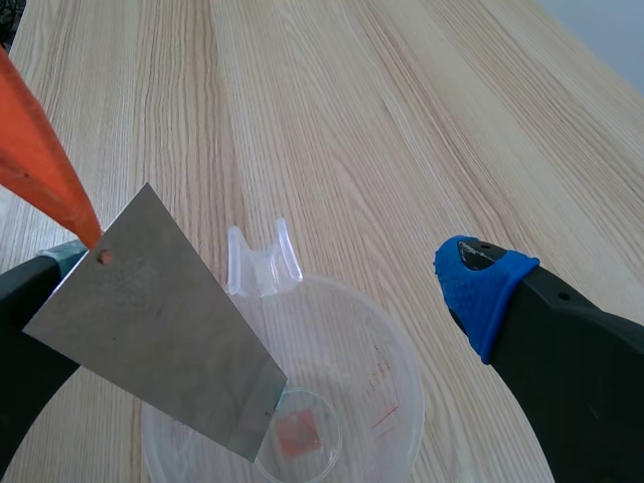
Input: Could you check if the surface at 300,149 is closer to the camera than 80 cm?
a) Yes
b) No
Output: a
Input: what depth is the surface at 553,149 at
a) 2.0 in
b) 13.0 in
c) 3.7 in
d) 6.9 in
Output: b
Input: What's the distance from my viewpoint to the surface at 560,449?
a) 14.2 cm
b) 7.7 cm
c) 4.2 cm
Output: b
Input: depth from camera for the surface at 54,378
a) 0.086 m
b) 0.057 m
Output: a
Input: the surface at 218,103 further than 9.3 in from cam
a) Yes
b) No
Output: a
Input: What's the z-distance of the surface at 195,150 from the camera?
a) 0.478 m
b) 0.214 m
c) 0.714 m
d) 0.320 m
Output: d
